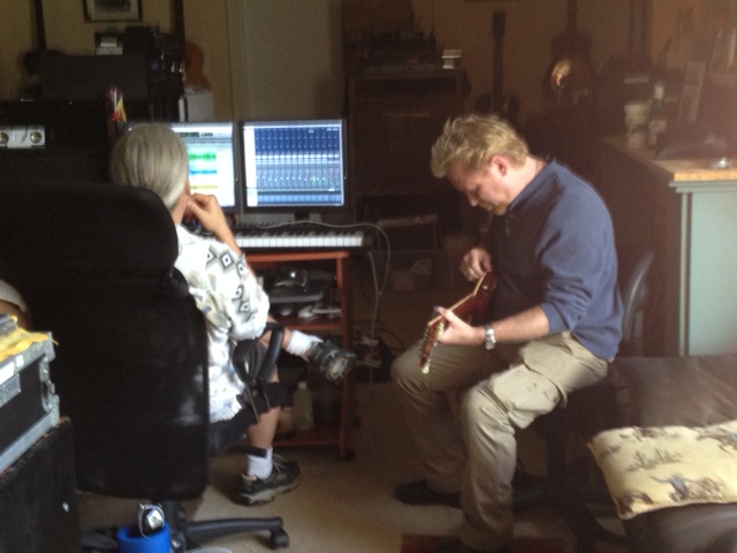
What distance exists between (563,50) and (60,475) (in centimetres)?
406

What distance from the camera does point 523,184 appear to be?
8.09ft

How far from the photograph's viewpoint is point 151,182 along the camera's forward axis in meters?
2.16

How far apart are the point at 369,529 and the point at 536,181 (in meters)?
1.04

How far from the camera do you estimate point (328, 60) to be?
18.1ft

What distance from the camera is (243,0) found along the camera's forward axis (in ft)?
17.7

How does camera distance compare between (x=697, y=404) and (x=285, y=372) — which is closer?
(x=697, y=404)

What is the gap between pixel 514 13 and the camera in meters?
5.32

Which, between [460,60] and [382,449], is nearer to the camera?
[382,449]

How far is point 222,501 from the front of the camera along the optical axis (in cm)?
284

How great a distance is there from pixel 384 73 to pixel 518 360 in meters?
2.82

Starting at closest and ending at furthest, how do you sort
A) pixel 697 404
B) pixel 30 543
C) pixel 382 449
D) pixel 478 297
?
pixel 30 543 → pixel 697 404 → pixel 478 297 → pixel 382 449

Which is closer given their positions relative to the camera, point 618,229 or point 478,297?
point 478,297

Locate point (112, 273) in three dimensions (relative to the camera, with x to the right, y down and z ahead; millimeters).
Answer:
(-512, -6, 1940)

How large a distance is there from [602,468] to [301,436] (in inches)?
51.9

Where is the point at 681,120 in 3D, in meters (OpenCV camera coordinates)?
(1.03, -0.52, 3.21)

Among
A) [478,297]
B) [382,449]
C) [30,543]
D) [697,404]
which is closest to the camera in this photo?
[30,543]

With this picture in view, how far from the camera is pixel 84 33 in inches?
211

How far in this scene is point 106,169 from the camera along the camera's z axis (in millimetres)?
3086

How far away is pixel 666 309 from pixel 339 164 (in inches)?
44.0

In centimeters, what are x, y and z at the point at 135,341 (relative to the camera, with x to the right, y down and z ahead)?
(-48, 13, 201)

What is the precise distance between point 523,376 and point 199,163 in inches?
54.0

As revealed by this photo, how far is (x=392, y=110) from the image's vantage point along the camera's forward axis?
497 cm
